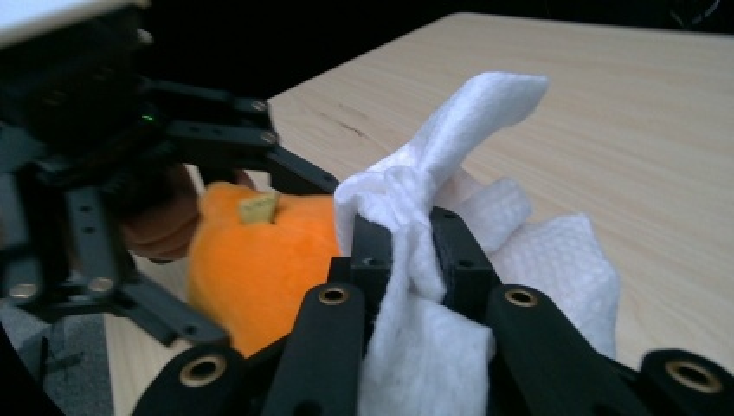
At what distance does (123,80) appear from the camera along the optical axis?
15.5 centimetres

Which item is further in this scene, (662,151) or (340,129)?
(340,129)

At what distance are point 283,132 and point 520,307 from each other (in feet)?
1.311

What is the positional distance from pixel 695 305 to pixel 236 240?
216 mm

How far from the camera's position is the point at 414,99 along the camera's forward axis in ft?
1.375

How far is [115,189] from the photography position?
15.3 cm

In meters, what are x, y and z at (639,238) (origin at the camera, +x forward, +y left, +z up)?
(0.219, -0.160, -0.018)

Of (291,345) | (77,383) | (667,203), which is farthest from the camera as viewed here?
(77,383)

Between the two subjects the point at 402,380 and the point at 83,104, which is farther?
the point at 83,104

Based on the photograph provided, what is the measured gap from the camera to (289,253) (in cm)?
10.6

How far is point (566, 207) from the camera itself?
0.819 ft

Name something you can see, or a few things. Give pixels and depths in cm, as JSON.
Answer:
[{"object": "white wipe", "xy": [433, 260], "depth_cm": 8.4}]

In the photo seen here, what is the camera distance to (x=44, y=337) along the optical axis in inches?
46.85

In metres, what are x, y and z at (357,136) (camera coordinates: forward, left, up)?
(0.385, 0.009, 0.073)

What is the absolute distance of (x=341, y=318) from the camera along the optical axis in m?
0.063

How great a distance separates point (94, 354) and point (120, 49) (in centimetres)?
129.3

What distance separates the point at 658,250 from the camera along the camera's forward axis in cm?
21.1

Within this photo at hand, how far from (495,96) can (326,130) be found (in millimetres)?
327
